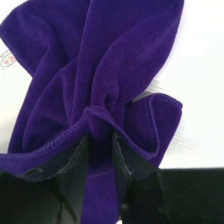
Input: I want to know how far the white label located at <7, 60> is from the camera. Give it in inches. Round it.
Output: 8
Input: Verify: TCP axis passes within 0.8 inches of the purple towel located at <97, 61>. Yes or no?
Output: No.
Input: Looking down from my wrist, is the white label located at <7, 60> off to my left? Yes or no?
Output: Yes.
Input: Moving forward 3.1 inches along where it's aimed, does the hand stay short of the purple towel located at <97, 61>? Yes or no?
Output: No.
